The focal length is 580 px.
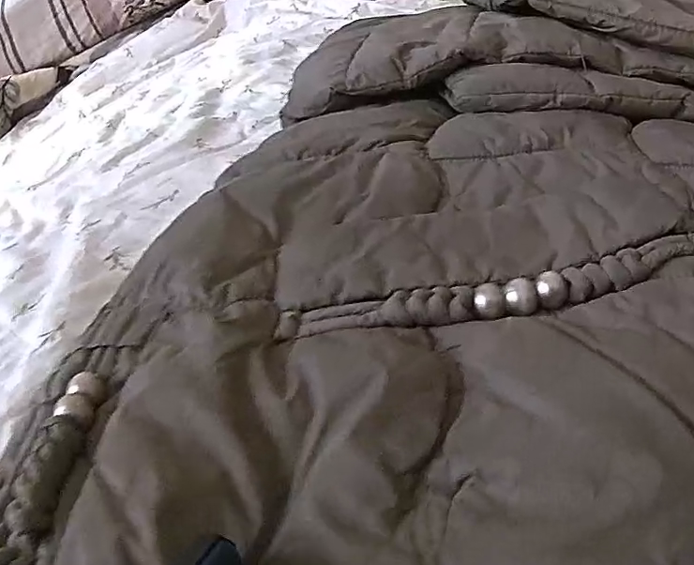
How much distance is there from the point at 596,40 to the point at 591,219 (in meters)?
0.161

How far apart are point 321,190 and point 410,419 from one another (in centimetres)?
11.9

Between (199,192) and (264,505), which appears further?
(199,192)

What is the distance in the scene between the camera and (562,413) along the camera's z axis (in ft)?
0.401

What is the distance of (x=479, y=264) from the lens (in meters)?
0.176

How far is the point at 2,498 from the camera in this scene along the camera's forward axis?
0.125m

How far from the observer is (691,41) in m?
0.258

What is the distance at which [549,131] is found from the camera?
9.62 inches

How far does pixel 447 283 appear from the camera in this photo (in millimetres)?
169

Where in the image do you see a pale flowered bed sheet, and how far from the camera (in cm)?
(23, 262), 30.3 cm

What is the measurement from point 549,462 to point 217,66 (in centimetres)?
58.5

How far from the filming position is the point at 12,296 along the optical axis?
0.269m

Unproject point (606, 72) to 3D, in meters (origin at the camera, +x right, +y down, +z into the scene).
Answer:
(0.135, -0.121, 0.282)

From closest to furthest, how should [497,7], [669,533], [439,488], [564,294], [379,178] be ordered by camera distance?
[669,533], [439,488], [564,294], [379,178], [497,7]

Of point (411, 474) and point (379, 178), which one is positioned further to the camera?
point (379, 178)

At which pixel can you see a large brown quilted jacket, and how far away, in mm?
(539,403), 127 mm

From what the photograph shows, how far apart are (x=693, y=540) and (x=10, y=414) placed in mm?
212

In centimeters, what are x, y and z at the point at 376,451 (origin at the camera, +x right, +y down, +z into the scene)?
(0.6, 3.7, 12.4)

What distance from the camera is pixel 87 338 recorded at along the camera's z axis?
0.176 m
